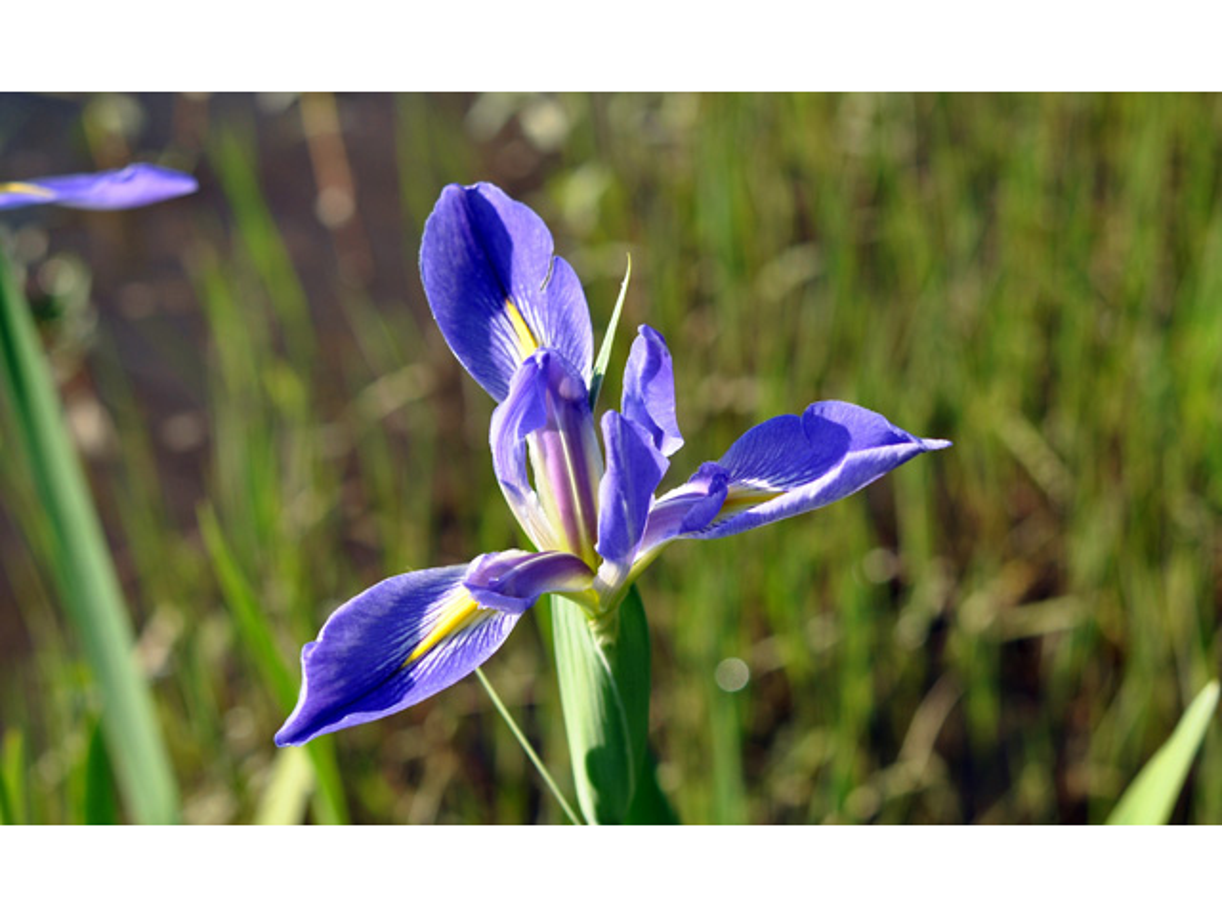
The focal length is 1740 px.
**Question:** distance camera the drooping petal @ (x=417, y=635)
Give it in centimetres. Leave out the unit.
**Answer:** 40.4

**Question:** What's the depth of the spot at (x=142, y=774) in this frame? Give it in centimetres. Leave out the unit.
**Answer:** 51.2

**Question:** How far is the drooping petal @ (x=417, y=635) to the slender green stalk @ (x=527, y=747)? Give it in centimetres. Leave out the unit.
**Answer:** 4.7

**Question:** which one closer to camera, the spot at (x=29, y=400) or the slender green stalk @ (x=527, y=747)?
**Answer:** slender green stalk @ (x=527, y=747)

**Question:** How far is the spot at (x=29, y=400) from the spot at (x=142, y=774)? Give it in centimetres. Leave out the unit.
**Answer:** 11.4

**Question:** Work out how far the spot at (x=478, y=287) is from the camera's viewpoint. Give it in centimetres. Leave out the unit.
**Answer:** 42.7

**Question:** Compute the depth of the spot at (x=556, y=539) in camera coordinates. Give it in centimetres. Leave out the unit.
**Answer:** 43.1

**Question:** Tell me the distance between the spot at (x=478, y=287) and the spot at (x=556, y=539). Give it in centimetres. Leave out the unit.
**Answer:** 6.5

